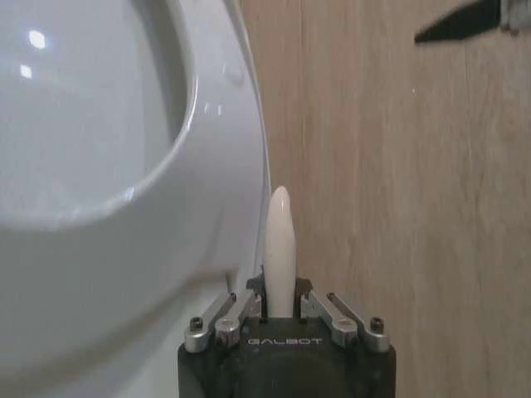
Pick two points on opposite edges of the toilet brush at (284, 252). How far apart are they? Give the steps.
True size: about 2.1 cm
Opposite edges: (264, 251), (296, 253)
Size in pixels = sqrt((296 - 264)^2 + (253 - 251)^2) = 32 px
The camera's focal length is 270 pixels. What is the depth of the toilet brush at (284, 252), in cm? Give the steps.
Depth = focal length * true size / size in pixels = 270 * 2.1 / 32 = 17.7 cm
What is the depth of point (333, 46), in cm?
60.9
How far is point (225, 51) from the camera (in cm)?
27.4
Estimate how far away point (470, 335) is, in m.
0.41
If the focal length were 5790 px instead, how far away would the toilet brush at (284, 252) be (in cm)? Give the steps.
Depth = focal length * true size / size in pixels = 5790 * 2.1 / 32 = 380.0 cm
